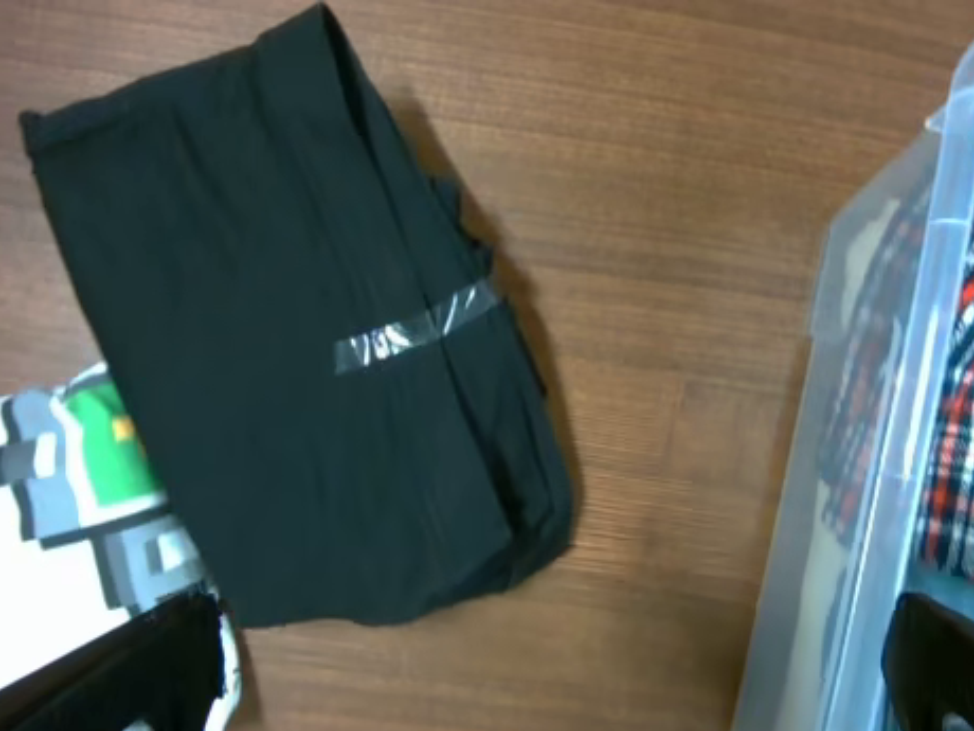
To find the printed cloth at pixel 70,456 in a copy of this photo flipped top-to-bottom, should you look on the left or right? left
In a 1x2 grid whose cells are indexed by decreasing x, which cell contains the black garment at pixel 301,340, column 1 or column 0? column 1
